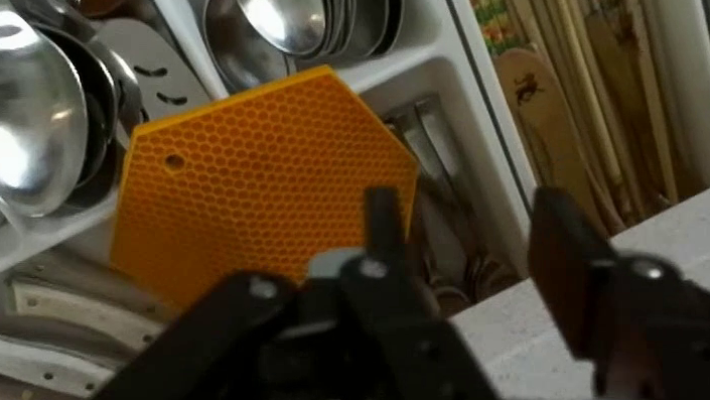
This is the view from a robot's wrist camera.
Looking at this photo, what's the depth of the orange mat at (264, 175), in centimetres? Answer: 36.4 centimetres.
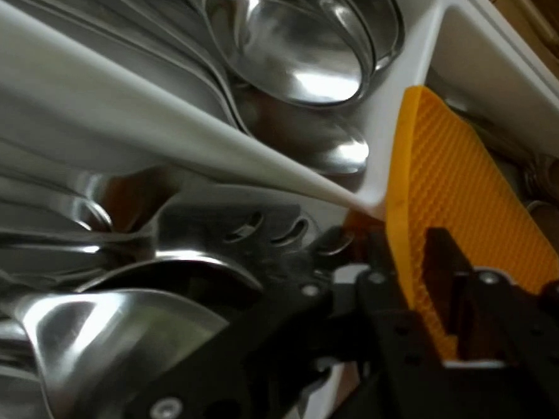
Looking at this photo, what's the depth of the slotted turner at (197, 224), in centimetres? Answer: 16.7 centimetres.
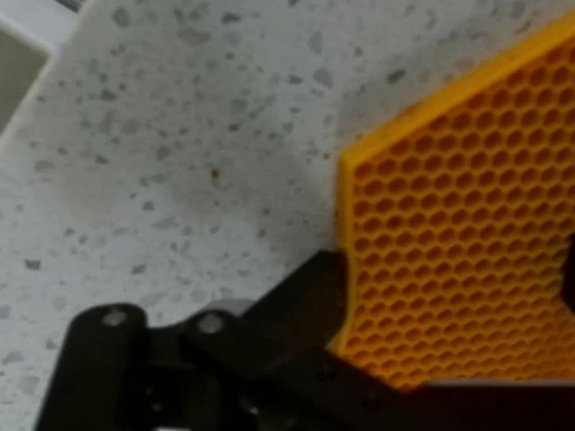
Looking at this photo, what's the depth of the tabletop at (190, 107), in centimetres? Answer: 12.1 centimetres.
